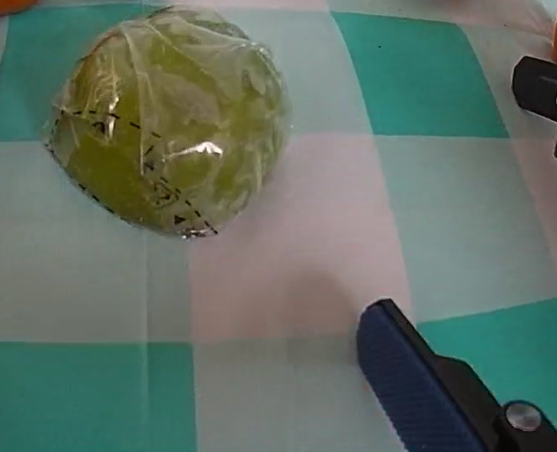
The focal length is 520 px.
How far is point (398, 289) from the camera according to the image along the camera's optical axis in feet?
0.44

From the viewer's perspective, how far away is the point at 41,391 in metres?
0.10

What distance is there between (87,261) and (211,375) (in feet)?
0.13

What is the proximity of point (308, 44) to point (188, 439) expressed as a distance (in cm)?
12.7

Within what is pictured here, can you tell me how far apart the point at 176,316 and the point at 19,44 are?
0.10 meters

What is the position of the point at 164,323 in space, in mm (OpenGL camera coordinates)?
(-26, -23, -117)

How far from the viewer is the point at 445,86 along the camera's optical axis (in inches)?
6.80

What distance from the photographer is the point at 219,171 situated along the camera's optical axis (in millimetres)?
117

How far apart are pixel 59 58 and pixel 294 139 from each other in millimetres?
77

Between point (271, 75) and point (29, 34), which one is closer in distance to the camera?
point (271, 75)

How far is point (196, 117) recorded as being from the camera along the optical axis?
0.11 metres

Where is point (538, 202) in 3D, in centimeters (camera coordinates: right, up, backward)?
(8.9, 0.5, -16.0)

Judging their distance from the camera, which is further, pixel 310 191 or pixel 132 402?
pixel 310 191

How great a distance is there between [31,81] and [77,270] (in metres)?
0.06

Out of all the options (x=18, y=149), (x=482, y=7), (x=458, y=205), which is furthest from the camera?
(x=482, y=7)

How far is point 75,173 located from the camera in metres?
0.12

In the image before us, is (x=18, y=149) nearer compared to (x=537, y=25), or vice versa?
(x=18, y=149)

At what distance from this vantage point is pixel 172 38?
112mm

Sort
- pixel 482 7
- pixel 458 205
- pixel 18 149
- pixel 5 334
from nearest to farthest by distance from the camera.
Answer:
pixel 5 334 → pixel 18 149 → pixel 458 205 → pixel 482 7

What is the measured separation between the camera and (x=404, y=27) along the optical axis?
18.3 centimetres

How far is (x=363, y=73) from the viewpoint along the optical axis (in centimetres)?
16.6

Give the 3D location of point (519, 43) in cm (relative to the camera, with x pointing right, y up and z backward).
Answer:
(10.8, 7.3, -19.8)

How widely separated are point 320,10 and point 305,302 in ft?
0.35
